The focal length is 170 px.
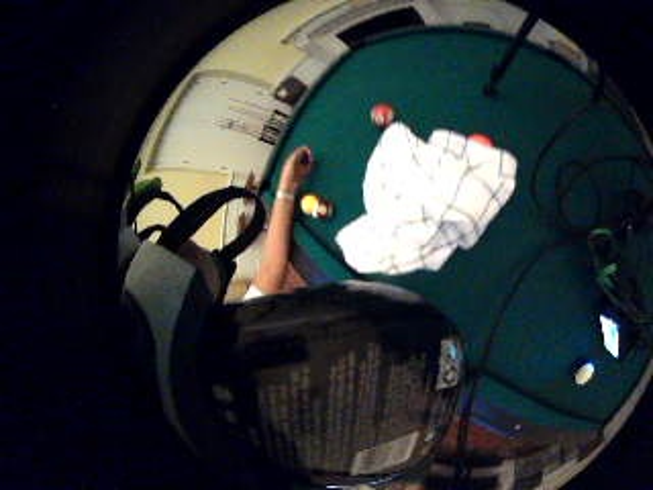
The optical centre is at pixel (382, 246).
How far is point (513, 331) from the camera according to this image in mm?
215

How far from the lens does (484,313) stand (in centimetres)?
25.3

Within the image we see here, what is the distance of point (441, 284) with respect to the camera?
0.965 ft
